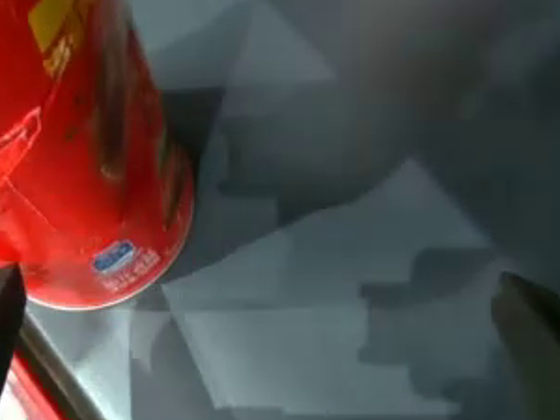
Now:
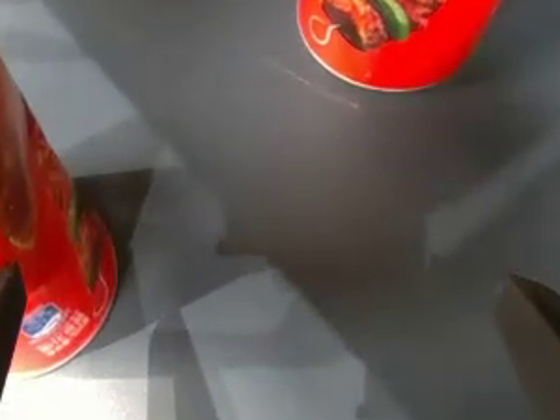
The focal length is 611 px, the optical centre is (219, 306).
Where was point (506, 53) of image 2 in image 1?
out of view
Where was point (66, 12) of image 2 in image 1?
out of view
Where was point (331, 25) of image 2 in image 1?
out of view
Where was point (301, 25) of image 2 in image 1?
out of view
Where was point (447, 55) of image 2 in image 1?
out of view
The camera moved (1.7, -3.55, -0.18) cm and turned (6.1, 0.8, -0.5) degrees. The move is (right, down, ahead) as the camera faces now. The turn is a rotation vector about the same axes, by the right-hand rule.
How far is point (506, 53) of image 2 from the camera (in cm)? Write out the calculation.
Same point in image 1: out of view, so can't triangulate
Depth by eye ≈ 22.7 cm
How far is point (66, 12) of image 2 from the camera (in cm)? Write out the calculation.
Same point in image 1: out of view, so can't triangulate
Depth by eye ≈ 24.7 cm
